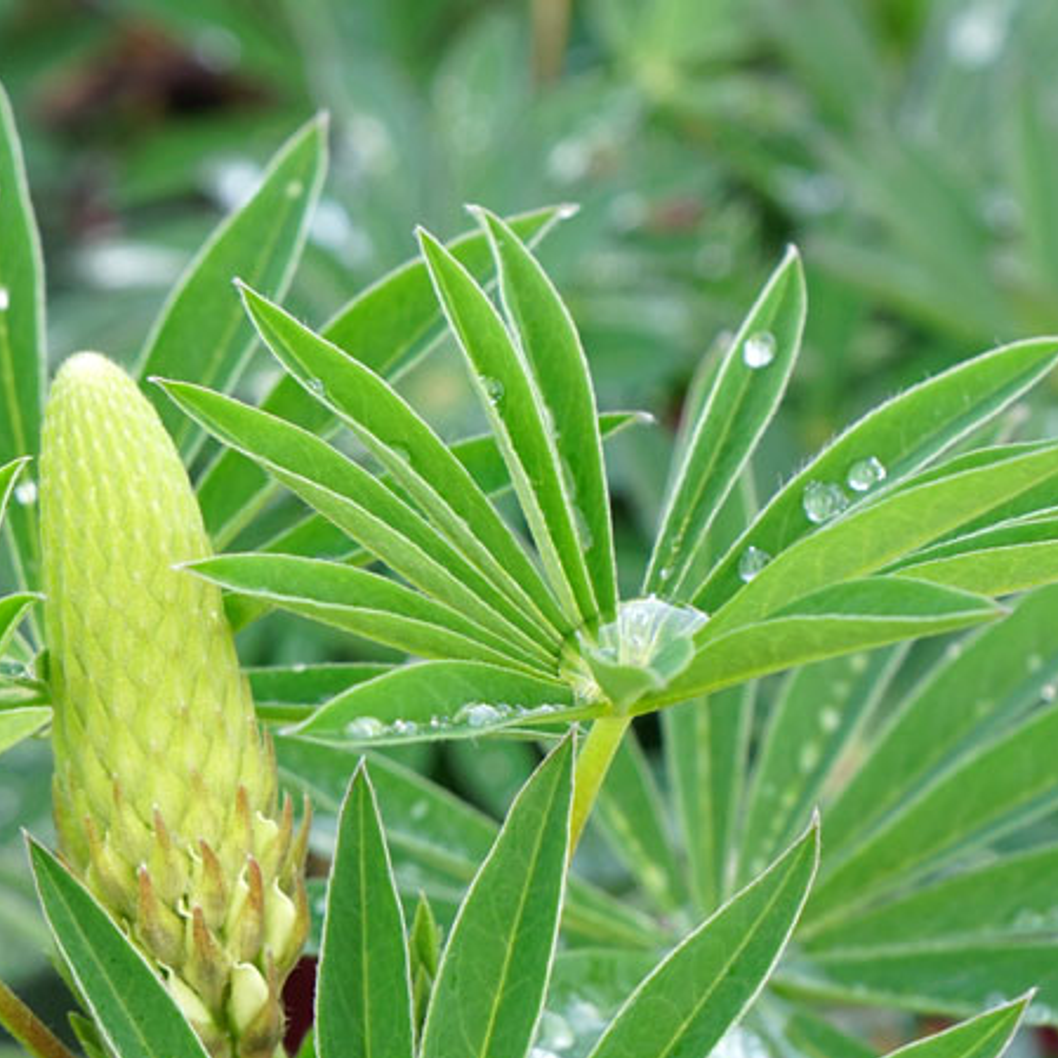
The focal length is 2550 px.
Distance of the green flower bud from the lens?
22.7 cm
Report the depth value at the surface at <335, 413>.
22.4 cm
Answer this for the image: the surface at <182, 797> closer to the camera than the surface at <696, 764>?
yep
What's the camera's distance to the surface at <1035, 903>?
28.3 cm
How much distance lies between the green flower bud at <159, 717> and the surface at <696, 764>, point to point?
10.6 cm
So how far is the surface at <1035, 903> from the surface at <335, 413>?
10.9 cm
